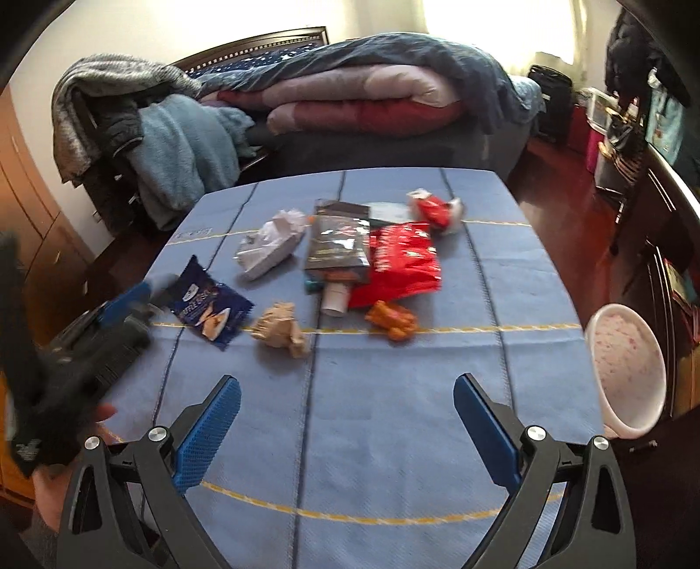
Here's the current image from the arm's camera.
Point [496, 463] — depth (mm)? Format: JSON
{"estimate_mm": 68}
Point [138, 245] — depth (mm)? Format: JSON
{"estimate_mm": 1400}
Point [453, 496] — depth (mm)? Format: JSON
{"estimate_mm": 143}
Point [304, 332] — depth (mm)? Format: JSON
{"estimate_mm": 246}
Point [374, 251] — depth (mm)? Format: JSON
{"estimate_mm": 246}
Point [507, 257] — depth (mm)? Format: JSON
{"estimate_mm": 264}
